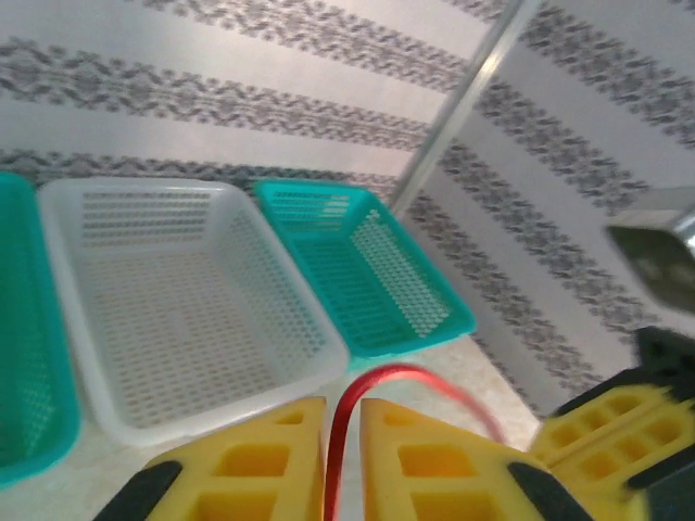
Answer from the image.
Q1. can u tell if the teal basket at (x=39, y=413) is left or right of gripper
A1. Left.

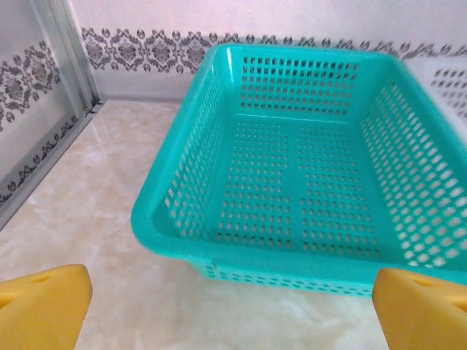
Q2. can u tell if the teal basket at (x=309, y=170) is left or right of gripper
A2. Right.

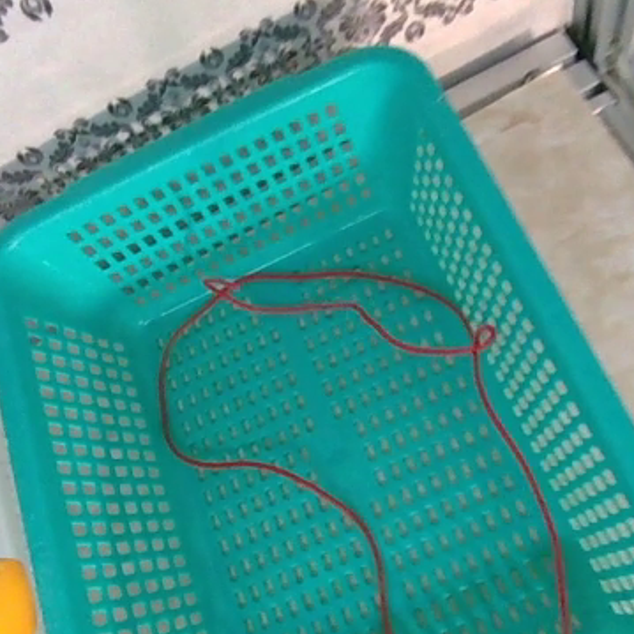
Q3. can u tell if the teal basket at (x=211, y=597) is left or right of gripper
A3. Left.

